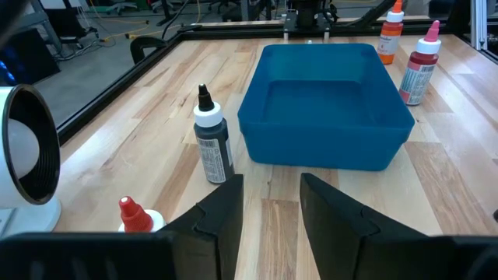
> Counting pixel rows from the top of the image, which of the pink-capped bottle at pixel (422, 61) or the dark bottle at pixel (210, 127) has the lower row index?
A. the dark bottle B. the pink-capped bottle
B.
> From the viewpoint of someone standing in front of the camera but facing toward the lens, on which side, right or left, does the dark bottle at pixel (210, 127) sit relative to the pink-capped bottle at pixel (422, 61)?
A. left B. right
B.
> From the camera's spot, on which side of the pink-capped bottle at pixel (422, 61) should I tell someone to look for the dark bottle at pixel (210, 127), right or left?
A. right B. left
B.
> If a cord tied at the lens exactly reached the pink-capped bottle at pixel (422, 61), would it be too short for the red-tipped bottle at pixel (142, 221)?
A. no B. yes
A.
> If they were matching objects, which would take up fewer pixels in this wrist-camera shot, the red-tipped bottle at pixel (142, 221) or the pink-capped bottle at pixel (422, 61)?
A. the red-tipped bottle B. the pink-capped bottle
B.
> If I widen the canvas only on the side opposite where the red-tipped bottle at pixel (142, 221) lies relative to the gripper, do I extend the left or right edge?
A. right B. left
A.
